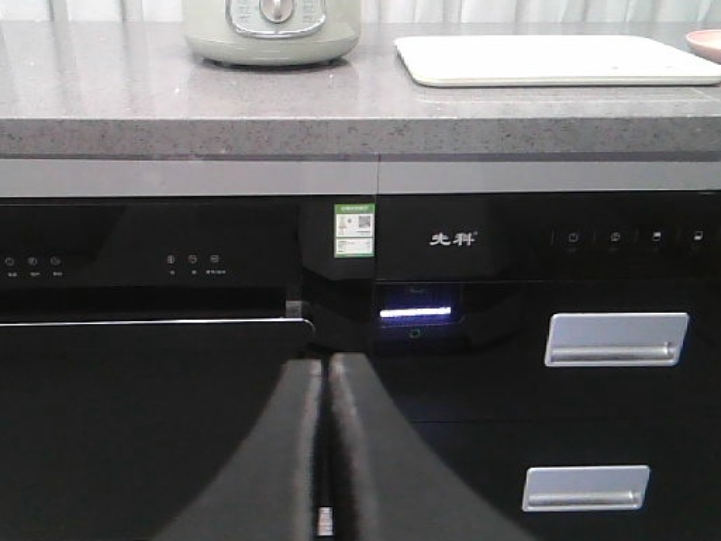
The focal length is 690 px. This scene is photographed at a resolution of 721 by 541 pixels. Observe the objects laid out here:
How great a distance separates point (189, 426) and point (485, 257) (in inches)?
16.32

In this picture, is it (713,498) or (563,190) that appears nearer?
(563,190)

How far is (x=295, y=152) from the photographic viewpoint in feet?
2.345

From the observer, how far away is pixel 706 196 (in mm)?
786

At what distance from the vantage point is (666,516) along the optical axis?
101.8 centimetres

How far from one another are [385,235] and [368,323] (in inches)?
4.52

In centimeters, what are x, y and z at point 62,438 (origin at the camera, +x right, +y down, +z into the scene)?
(-36.7, 20.7, 85.6)

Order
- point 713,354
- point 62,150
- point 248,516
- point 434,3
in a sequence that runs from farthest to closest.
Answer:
1. point 434,3
2. point 713,354
3. point 62,150
4. point 248,516

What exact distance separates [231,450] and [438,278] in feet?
1.124

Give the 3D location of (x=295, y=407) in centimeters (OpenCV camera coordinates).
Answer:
(-0.9, 1.9, 9.7)

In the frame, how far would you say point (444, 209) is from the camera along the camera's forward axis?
2.523 feet

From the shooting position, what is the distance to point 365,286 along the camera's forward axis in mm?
807

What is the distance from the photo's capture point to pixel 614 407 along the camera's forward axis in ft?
3.011

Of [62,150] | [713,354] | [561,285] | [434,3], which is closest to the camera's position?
[62,150]

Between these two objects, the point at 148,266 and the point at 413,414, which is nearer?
the point at 148,266

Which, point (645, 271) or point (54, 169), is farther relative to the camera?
point (645, 271)

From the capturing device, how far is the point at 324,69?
34.95 inches

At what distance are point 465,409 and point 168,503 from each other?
405 mm

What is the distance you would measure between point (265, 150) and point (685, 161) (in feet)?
1.459

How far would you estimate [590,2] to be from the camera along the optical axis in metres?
1.297

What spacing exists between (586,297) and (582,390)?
13.5cm

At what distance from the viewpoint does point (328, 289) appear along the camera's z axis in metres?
0.805

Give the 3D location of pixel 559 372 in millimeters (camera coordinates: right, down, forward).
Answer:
(244, 125, 885)
